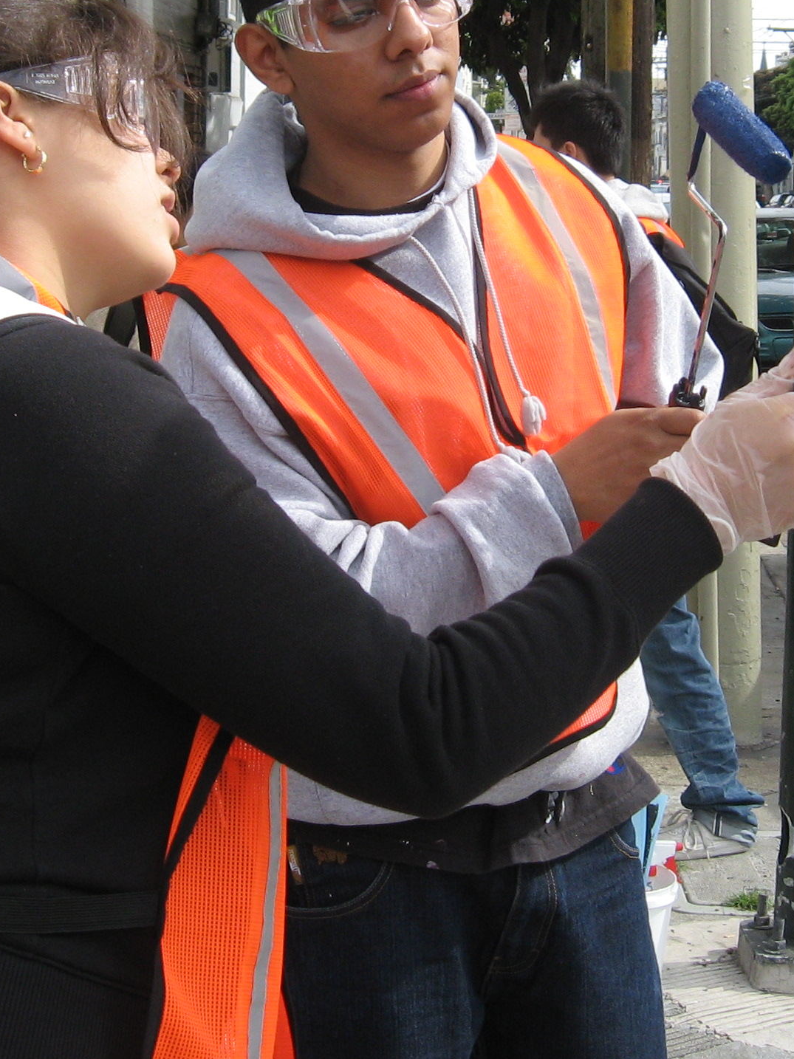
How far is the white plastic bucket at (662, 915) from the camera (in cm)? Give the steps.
Opposite edges: (650, 882), (661, 963)
Real size ≈ 13.4 cm
Apparent size = √((661 - 650)² + (963 - 882)²) = 82 px
Focal length ≈ 1750 px
Distance from the camera = focal length × real size / apparent size = 1750 × 13.4 / 82 = 286.0 cm
